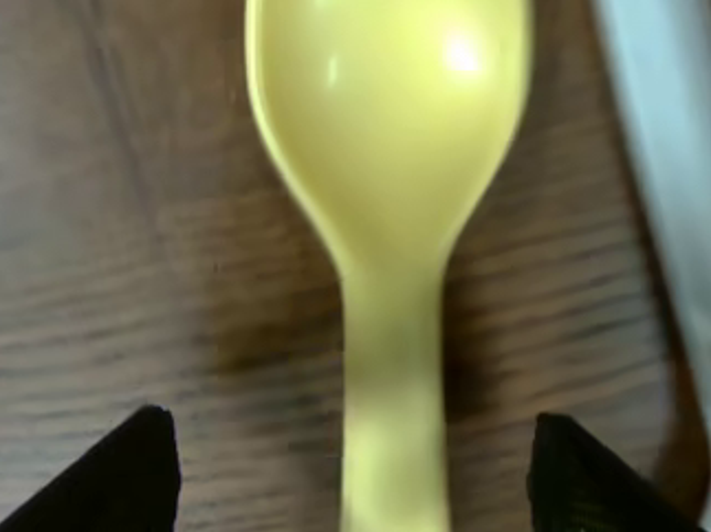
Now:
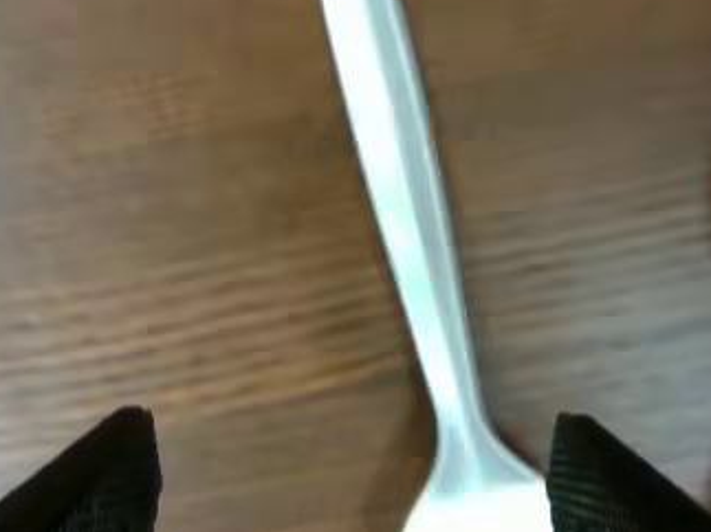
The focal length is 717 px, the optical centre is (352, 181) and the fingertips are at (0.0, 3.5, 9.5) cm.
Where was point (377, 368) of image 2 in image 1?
[631, 380]
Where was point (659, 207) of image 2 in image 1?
out of view
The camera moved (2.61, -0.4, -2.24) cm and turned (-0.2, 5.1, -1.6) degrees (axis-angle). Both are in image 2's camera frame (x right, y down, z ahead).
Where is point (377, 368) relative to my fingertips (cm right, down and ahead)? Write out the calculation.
Match in image 1: (631, 380)
Lens distortion: small
With the camera's turn undone = (631, 380) rotated by (0.2, -5.1, 1.6) degrees = (554, 378)
Disparity in x = 554 - 377 = 177 px
Pixels from centre = 554 - 352 = 202 px
Depth = (focal length * move right - pixels from centre * move ahead) / disparity = (717 * 2.61 - 202 * (-2.24)) / 177 = (1871.37 - (-452.48)) / 177 = 2323.85 / 177 = 13.1 cm
Right of the camera = (x - centre x) * depth / focal length = (377 - 352) * 13.1 / 717 = 0.5 cm
Down from the camera = (y - centre y) * depth / focal length = (368 - 181) * 13.1 / 717 = 3.4 cm
From the fingertips = (right, down, depth) - fingertips = (0.5, 3.4, 13.1) - (0.0, 3.5, 9.5) = (0.5, -0.1, 3.6) cm
If I closed now, would that point be between the fingertips? no
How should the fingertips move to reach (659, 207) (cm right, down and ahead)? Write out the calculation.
Match in image 1: out of view, so can't triangulate
Depth: about 12.9 cm
Right of the camera = (x - centre x) * depth / focal length = (659 - 352) * 12.9 / 717 = 5.5 cm
Down from the camera = (y - centre y) * depth / focal length = (207 - 181) * 12.9 / 717 = 0.5 cm
From the fingertips = (right, down, depth) - fingertips = (5.5, 0.5, 12.9) - (0.0, 3.5, 9.5) = (5.5, -3.0, 3.4) cm
If I closed now, would that point be between the fingertips? no
